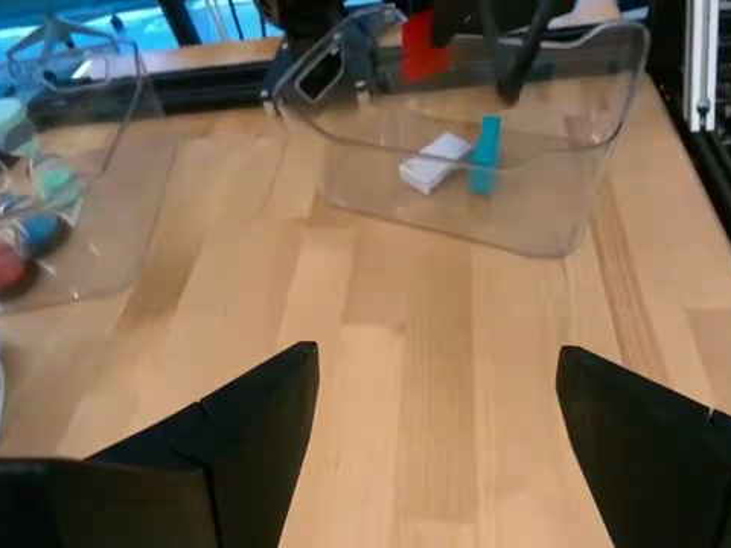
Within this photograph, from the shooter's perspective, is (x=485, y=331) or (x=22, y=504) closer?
(x=22, y=504)

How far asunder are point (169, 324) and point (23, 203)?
0.687ft

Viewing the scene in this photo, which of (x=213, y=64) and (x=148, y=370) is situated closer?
(x=148, y=370)

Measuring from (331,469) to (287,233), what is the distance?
21.2 cm

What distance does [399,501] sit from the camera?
27.6 cm

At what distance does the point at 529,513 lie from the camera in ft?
0.85

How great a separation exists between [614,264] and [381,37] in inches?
13.40

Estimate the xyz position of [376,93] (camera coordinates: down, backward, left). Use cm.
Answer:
(-19.9, -54.6, -1.3)

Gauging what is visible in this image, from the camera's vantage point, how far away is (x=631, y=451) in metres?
0.07

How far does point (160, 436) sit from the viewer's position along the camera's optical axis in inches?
2.56

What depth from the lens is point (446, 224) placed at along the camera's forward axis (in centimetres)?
40.4

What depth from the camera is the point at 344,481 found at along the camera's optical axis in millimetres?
290

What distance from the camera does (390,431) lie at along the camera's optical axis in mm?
304

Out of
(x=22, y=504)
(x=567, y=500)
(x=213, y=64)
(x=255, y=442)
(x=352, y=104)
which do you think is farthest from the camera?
(x=213, y=64)

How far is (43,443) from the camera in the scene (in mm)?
346

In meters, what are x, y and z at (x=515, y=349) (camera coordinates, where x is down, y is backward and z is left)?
(0.050, -0.323, -0.100)

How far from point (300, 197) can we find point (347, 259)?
97 millimetres

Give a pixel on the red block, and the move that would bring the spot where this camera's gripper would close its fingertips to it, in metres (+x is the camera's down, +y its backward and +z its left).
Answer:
[424, 47], offset (-0.187, -0.254, -0.028)
